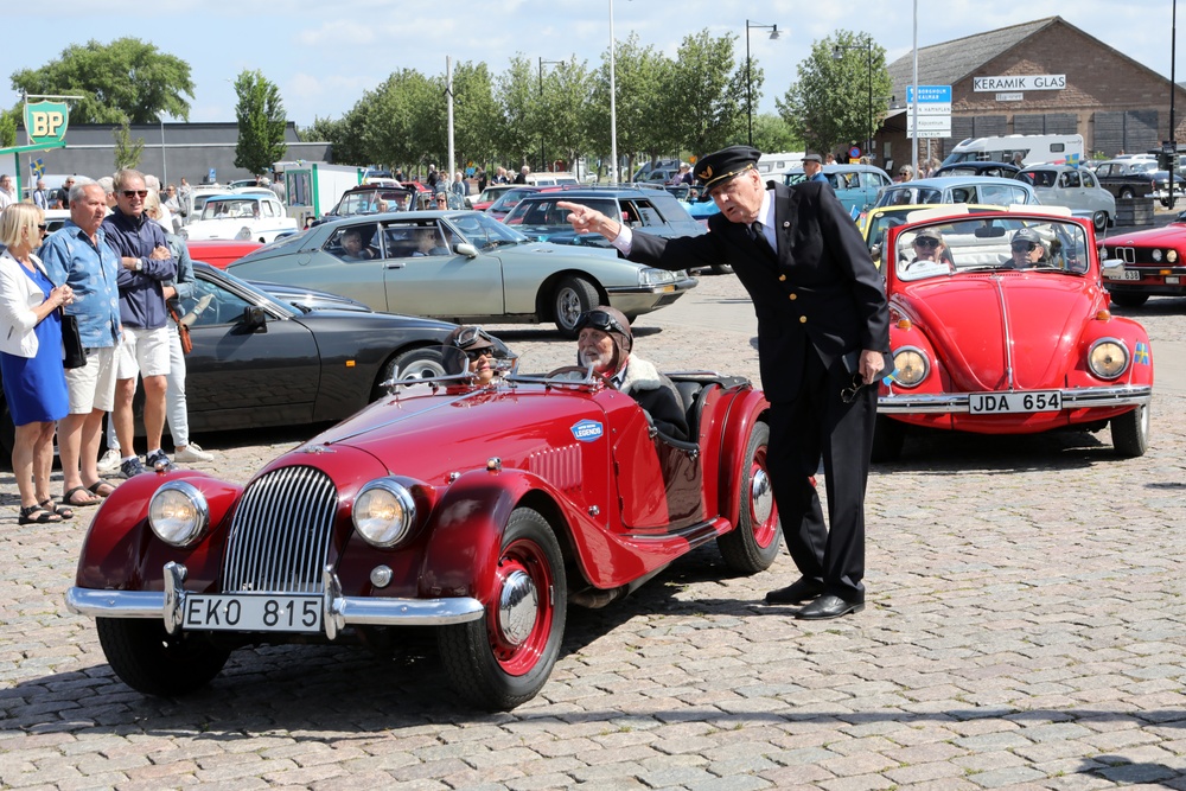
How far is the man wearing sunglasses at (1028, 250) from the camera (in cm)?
1042.2
